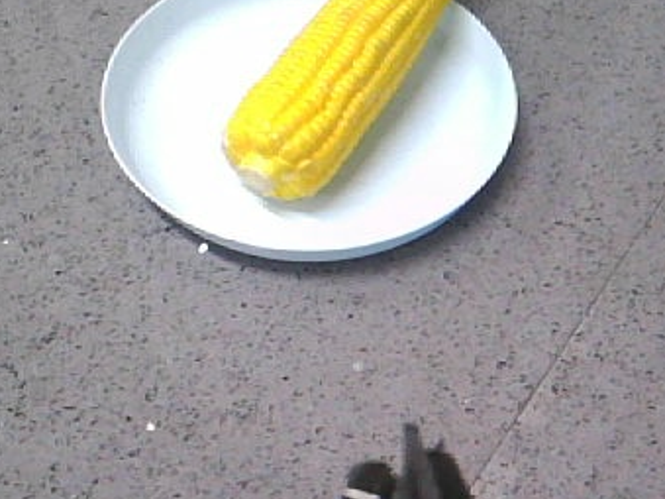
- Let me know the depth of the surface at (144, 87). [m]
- 0.455 m
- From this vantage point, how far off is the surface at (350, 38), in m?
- 0.409 m
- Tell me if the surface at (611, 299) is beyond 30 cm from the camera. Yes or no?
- yes
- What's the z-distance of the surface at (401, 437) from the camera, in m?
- 0.355 m
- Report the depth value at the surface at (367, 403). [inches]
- 14.3 in
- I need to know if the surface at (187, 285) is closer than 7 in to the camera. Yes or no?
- no
